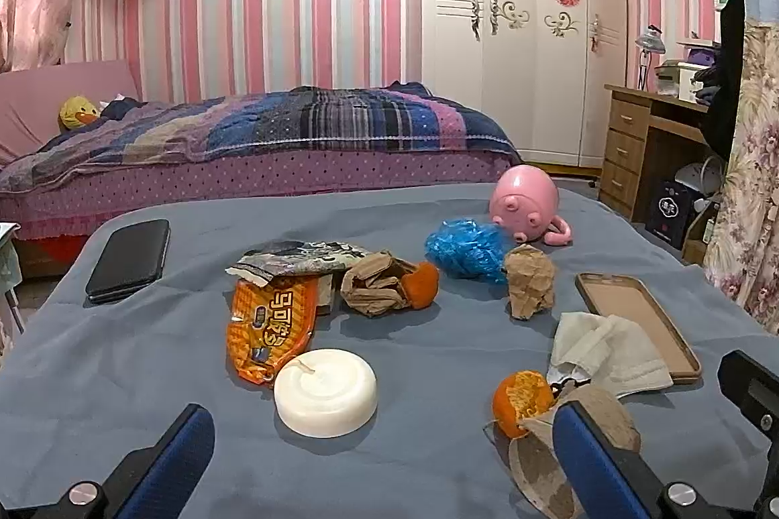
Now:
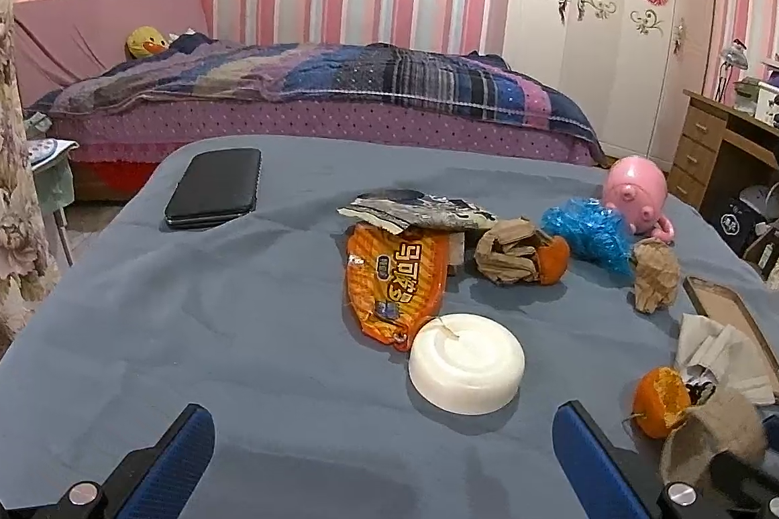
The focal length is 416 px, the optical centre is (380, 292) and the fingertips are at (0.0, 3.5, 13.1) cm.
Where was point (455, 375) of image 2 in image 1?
[309, 404]
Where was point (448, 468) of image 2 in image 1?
[301, 484]
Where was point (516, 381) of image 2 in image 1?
[368, 402]
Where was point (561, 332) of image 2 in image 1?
[428, 351]
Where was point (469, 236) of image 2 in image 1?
[337, 276]
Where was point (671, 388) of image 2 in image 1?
[531, 390]
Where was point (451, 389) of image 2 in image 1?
[308, 417]
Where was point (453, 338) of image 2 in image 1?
[309, 372]
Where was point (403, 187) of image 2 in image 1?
[287, 238]
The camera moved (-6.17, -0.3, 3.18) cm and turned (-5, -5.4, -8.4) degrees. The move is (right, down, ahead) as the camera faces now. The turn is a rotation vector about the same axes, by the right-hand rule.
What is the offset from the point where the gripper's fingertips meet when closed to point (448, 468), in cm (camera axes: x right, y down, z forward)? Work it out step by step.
Same point in image 1: (301, 484)
Lens distortion: too large to triangulate
Depth ≈ 16.7 cm
Right of the camera ≈ 3.0 cm
Down from the camera ≈ 7.6 cm
Offset = (right, down, depth) - fingertips = (3.0, 7.6, 16.7) - (0.0, 3.5, 13.1) = (3.0, 4.1, 3.6) cm
Would closing now pinch that exact spot? no
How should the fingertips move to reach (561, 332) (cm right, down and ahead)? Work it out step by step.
Same point in image 1: (428, 351)
Lens distortion: too large to triangulate
Depth ≈ 24.4 cm
Right of the camera ≈ 11.5 cm
Down from the camera ≈ 2.5 cm
Offset = (right, down, depth) - fingertips = (11.5, 2.5, 24.4) - (0.0, 3.5, 13.1) = (11.5, -1.0, 11.3) cm
Would closing now pinch that exact spot? no
